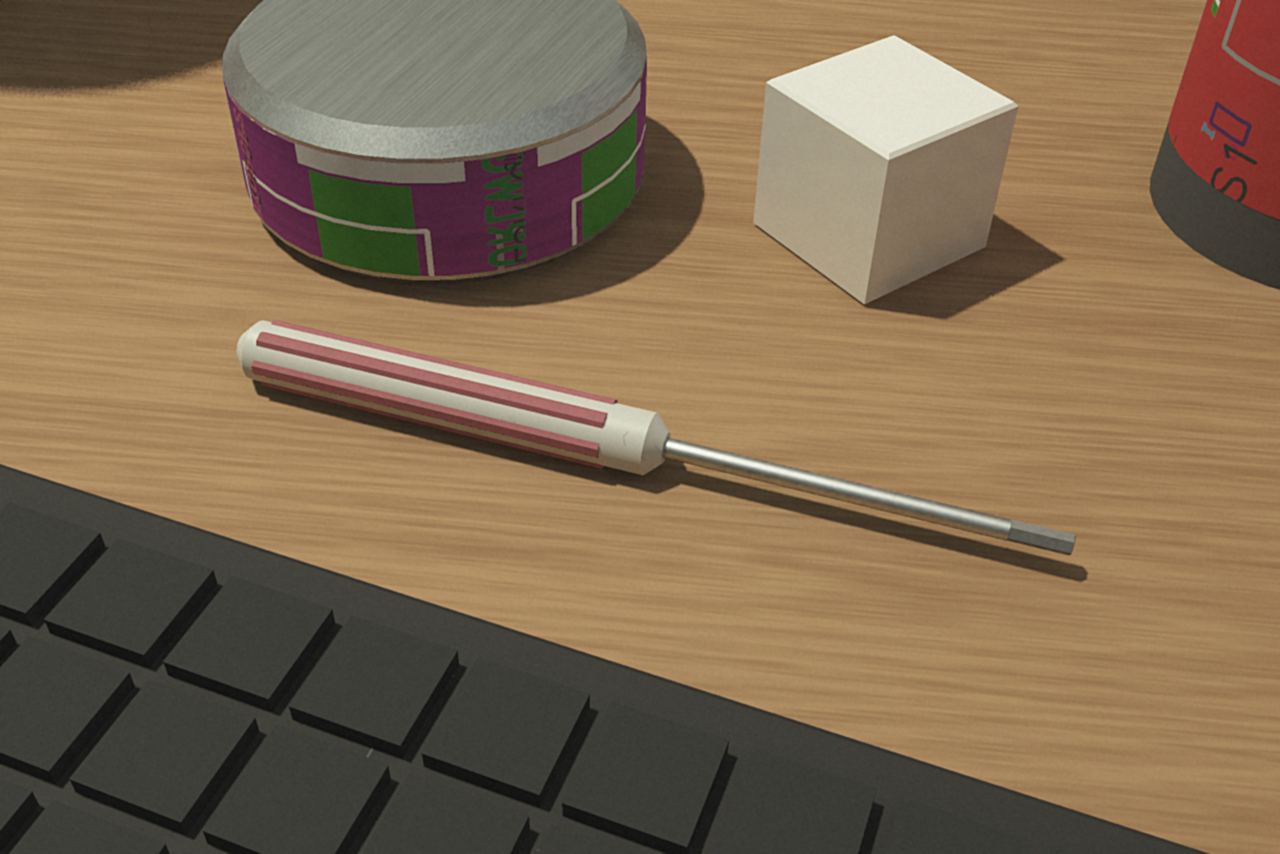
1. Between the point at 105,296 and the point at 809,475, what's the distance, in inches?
Approx. 5.6 in.
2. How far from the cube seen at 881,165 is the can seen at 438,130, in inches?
Approx. 3.2 in.
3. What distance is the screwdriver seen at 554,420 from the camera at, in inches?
Approx. 8.8 in.
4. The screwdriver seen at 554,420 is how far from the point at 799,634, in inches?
Approx. 2.1 in.
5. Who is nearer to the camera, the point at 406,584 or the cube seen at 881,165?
The point at 406,584.
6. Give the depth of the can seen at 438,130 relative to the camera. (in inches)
Approx. 9.5 in.
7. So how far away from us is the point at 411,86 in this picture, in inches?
Approx. 10.0 in.
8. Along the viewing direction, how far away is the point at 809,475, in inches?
Approx. 8.6 in.
